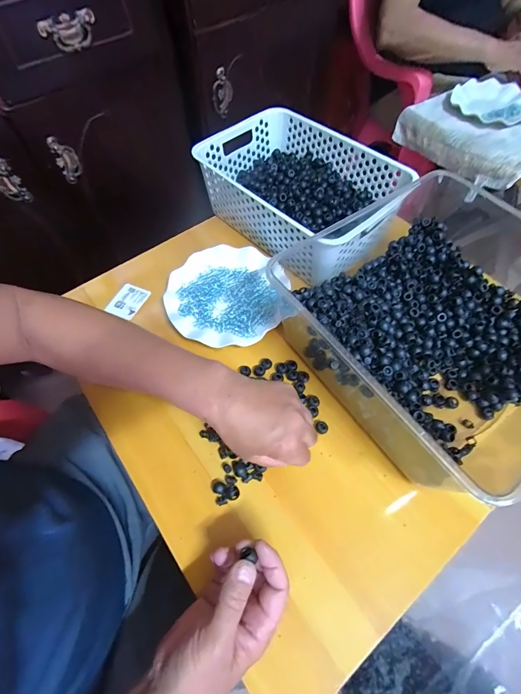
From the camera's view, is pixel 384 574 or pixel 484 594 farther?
pixel 484 594

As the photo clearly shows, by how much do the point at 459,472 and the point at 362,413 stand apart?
5.19 inches

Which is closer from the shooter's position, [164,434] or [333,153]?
[164,434]

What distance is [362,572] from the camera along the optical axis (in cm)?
33.5

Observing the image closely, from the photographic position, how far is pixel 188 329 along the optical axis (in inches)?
18.46

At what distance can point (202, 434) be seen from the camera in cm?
41.1

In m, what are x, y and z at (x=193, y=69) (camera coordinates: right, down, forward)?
(-0.131, -0.545, 0.649)

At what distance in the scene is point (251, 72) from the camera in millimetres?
700

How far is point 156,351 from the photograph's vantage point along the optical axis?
0.33m

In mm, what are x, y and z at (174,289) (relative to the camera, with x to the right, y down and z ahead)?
(-131, -88, 503)

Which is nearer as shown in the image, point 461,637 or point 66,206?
point 461,637

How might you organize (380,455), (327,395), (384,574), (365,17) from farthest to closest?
(365,17)
(327,395)
(380,455)
(384,574)

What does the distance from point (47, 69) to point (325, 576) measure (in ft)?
2.78

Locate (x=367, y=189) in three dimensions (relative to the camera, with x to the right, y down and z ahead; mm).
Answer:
(177, -262, 550)

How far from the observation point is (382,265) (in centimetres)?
48.2

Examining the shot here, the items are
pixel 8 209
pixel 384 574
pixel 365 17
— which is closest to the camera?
pixel 384 574

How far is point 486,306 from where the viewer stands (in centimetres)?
44.1

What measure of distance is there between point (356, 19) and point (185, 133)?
0.68 metres

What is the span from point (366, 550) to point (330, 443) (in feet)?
0.37

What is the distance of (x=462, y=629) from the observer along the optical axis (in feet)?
1.91

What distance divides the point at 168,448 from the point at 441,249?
45.5 cm

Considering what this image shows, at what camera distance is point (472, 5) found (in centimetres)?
82.3

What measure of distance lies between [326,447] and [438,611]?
496mm
